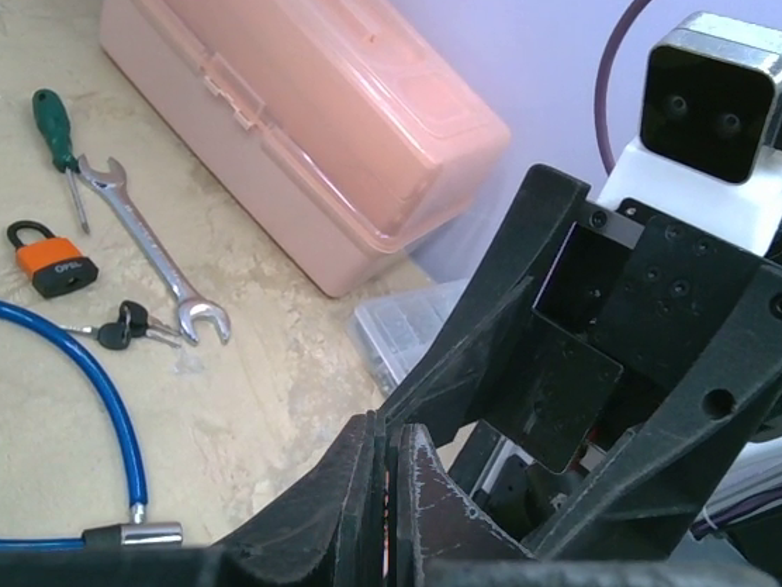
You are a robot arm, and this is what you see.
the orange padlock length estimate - 3.0in
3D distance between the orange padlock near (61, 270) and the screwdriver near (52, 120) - 7.0in
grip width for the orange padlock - 1.6in
